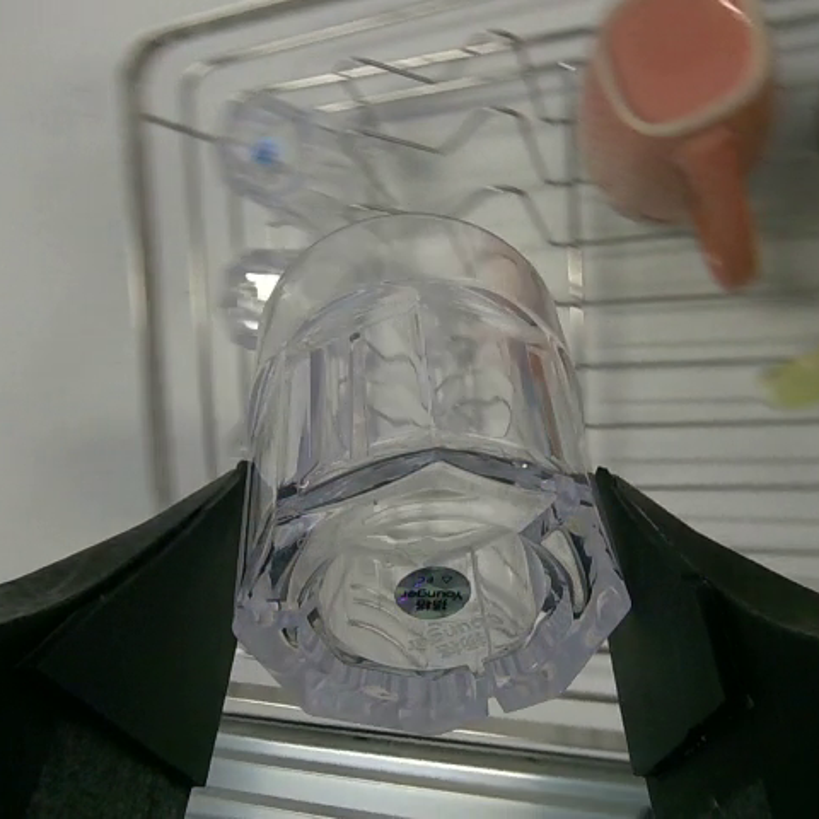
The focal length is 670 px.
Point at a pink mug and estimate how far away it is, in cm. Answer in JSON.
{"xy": [676, 115], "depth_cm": 21.4}
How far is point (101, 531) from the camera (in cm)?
47.5
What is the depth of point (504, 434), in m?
0.113
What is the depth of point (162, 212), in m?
0.436
